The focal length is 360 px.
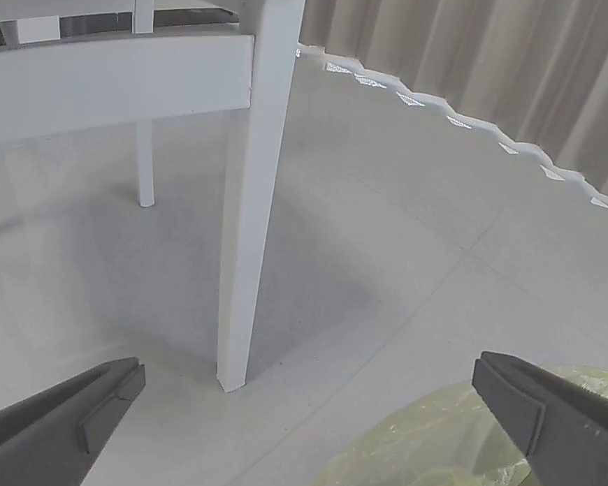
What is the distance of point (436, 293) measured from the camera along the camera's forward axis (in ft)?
1.999

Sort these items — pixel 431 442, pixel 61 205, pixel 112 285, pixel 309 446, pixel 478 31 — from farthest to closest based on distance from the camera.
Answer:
1. pixel 478 31
2. pixel 61 205
3. pixel 112 285
4. pixel 309 446
5. pixel 431 442

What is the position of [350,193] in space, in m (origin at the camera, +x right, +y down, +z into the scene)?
(0.102, -0.106, 0.782)

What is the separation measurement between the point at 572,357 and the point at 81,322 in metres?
0.779

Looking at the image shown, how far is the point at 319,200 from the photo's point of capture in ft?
2.447

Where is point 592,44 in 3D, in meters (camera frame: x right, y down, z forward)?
(0.936, -0.597, 0.853)

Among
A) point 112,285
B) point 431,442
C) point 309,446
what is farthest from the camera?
point 112,285

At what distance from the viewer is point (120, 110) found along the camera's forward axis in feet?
0.487

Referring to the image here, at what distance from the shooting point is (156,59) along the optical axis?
142 mm

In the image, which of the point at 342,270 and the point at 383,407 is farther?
the point at 342,270

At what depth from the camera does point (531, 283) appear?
2.186 ft

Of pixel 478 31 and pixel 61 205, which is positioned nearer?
pixel 61 205

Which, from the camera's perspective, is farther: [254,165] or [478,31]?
[478,31]

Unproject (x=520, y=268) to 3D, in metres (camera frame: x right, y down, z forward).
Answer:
(0.449, 0.064, 0.694)

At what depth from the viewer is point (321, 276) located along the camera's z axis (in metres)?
0.597

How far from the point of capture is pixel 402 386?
0.475m

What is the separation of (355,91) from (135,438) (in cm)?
130.4

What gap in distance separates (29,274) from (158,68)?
0.503 meters

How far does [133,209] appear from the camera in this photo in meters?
0.622

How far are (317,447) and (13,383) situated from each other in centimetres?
37.4

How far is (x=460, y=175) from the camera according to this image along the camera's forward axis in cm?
94.6

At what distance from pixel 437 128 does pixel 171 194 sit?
926 mm

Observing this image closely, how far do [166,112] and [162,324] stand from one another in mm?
382
